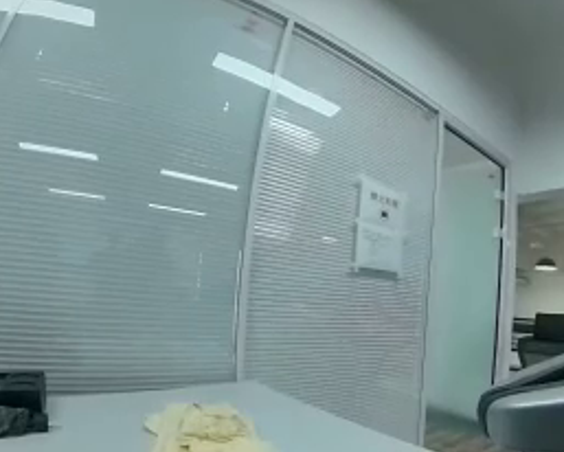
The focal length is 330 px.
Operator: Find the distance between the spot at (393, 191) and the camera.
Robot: I'd say 173.2 cm.
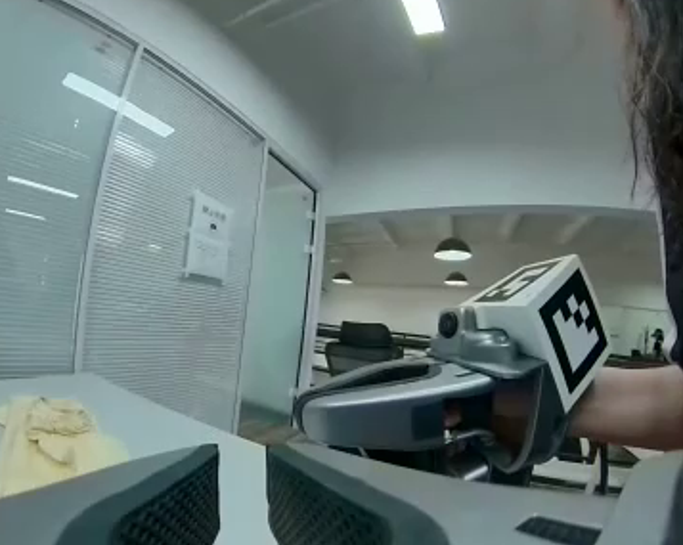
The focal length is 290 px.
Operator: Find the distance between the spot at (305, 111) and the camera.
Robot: I'd say 261.5 cm.
